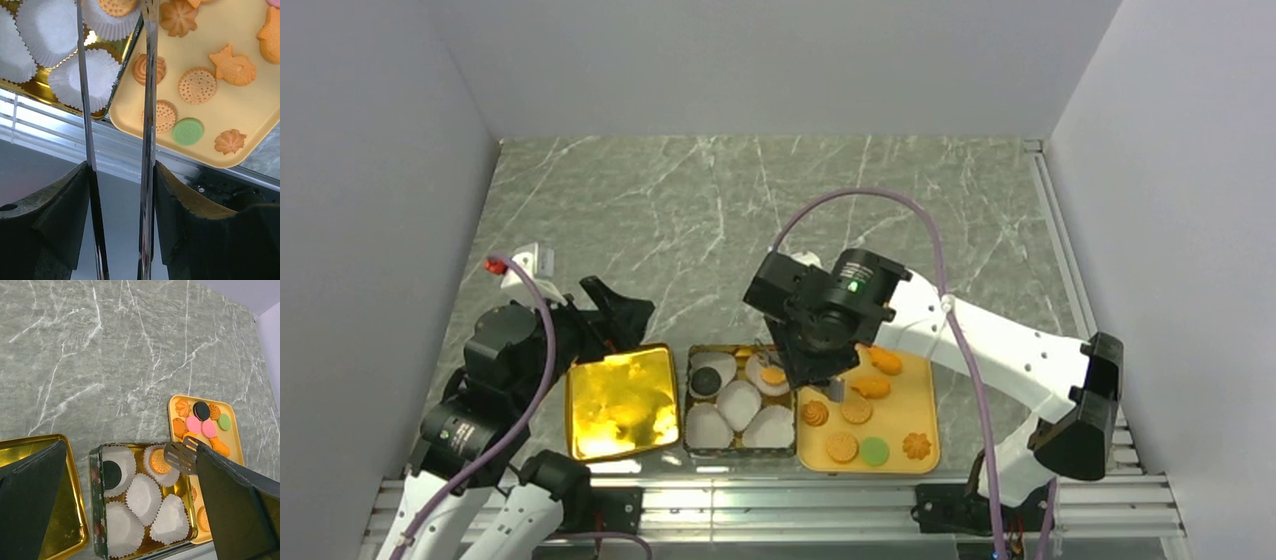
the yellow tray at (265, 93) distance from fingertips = 25.2 cm
